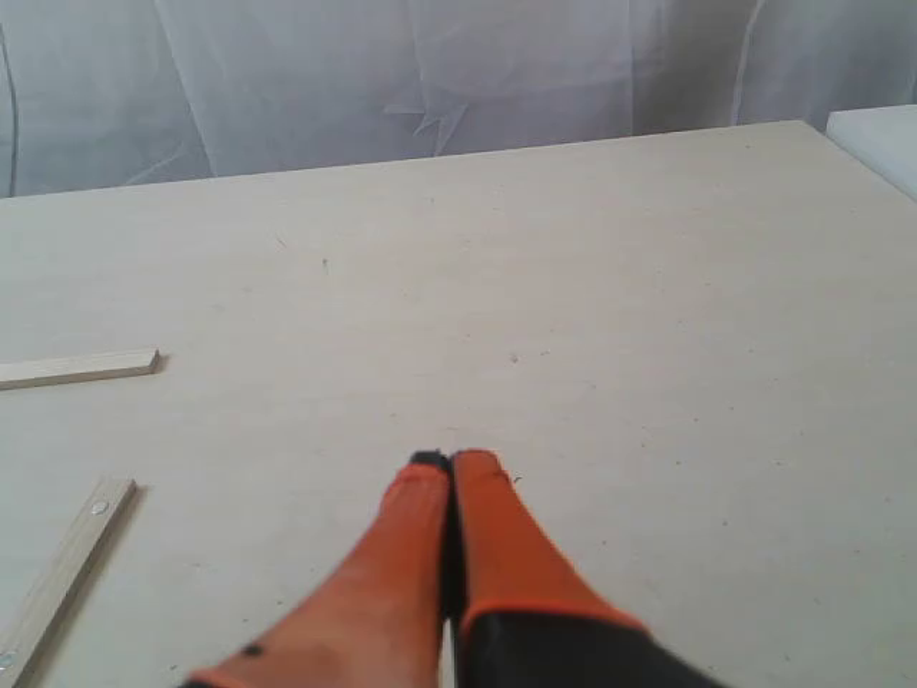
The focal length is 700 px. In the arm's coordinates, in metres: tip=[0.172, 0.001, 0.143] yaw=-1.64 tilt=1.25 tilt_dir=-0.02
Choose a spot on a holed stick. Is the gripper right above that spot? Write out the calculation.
Holed stick: pixel (65, 575)
Spot straight below the gripper: below the picture
Error right in the picture ≈ -0.189 m
Error up in the picture ≈ 0.098 m
Picture right, in the arm's axes = (cos(yaw), sin(yaw)) = (cos(-1.64), sin(-1.64)) = (-0.069, -0.998)
Picture up, in the arm's axes = (-sin(yaw), cos(yaw)) = (0.998, -0.069)
Move = error right · picture right + error up · picture up = -0.189 · (-0.069, -0.998) + 0.098 · (0.998, -0.069) = (0.111, 0.182) m
Goal = tip + move = (0.172, 0.001) + (0.111, 0.182) = (0.283, 0.183) m
Distance to move = √(0.111² + 0.182²) = 0.213 m
Lined up (within 0.02 m)? 0.213 ≥ 0.02, so no
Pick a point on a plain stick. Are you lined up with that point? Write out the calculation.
Plain stick: pixel (79, 369)
Spot straight below the gripper: below the picture
Error right in the picture ≈ -0.244 m
Error up in the picture ≈ 0.238 m
Picture right, in the arm's axes = (cos(yaw), sin(yaw)) = (cos(-1.64), sin(-1.64)) = (-0.069, -0.998)
Picture up, in the arm's axes = (-sin(yaw), cos(yaw)) = (0.998, -0.069)
Move = error right · picture right + error up · picture up = -0.244 · (-0.069, -0.998) + 0.238 · (0.998, -0.069) = (0.254, 0.227) m
Goal = tip + move = (0.172, 0.001) + (0.254, 0.227) = (0.426, 0.228) m
Distance to move = √(0.254² + 0.227²) = 0.341 m
Lined up (within 0.02 m)? 0.341 ≥ 0.02, so no
